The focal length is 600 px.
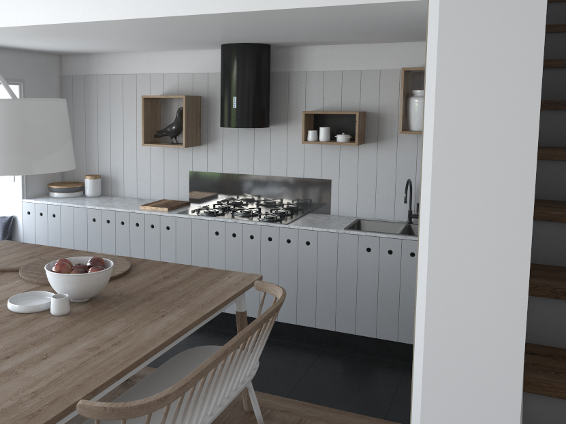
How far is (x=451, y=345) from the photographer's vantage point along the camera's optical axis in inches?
47.4

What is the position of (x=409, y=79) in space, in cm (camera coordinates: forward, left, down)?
(469, -97, -102)

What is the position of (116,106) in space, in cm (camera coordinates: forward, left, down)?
(566, 161, -102)

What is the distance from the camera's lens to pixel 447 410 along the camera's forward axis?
123cm

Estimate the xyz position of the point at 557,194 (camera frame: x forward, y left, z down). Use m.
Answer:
(2.39, -1.04, -0.07)

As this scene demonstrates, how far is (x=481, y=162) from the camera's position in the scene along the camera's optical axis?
1131 mm

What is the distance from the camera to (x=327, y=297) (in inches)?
182

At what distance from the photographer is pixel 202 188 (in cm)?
547

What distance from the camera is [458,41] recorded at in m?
1.11

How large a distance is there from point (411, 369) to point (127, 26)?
117 inches

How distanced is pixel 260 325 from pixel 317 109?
2.85 metres

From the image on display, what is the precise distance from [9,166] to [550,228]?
1942 mm

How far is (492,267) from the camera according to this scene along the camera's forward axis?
3.79 feet

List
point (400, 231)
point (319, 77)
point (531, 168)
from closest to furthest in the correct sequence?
point (531, 168) < point (400, 231) < point (319, 77)

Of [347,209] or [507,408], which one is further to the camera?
[347,209]

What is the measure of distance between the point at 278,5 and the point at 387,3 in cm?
54

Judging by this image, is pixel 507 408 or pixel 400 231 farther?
pixel 400 231

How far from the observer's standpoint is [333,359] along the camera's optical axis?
442 centimetres

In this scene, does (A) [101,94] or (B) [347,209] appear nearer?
(B) [347,209]

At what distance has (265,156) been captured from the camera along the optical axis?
5.22m

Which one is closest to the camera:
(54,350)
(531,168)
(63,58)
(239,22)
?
(531,168)

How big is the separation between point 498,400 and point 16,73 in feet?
17.2

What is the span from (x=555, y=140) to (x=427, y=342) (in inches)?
67.9
